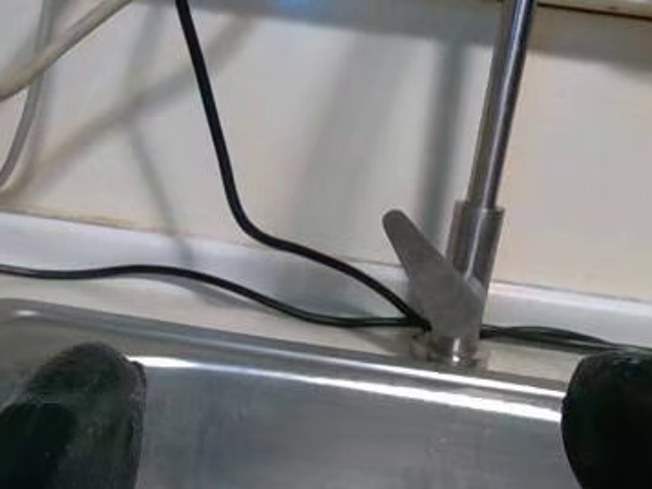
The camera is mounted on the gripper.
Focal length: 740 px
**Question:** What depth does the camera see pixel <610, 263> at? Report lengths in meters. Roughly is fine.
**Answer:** 0.47 meters

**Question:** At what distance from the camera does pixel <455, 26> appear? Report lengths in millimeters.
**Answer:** 452 millimeters

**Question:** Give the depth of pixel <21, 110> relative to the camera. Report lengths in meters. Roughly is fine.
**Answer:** 0.47 meters

